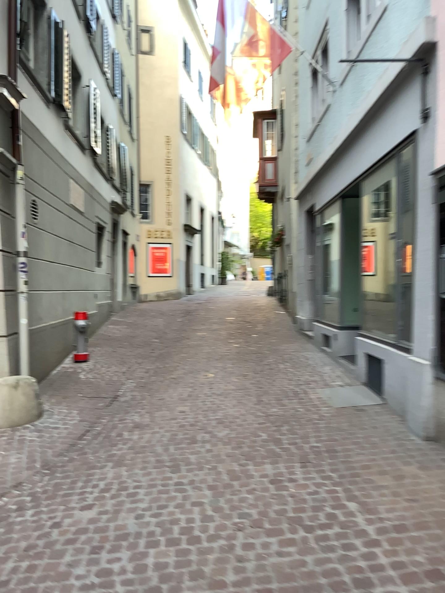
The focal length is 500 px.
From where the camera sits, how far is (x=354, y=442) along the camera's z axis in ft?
12.6

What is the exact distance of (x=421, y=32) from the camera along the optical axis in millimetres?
3996

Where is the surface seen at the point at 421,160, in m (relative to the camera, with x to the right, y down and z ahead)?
(1.62, -1.05, 4.03)

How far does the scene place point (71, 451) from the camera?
4176mm

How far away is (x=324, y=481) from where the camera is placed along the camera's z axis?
321 centimetres

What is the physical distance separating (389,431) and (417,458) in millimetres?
533

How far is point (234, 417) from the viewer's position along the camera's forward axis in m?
4.70

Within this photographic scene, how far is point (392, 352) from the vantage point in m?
4.51

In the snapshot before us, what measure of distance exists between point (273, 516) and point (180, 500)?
64 cm

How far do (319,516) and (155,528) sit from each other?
94 cm

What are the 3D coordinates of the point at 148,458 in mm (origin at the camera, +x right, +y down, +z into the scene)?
(-575, 1325, 3910)

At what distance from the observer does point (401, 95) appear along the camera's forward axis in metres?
4.53

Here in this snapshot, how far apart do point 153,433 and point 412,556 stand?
8.53ft

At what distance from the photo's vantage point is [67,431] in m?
4.68

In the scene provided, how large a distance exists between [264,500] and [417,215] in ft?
8.29

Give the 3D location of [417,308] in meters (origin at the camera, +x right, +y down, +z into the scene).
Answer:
(1.58, 0.15, 4.03)

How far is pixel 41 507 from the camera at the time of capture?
3256 mm
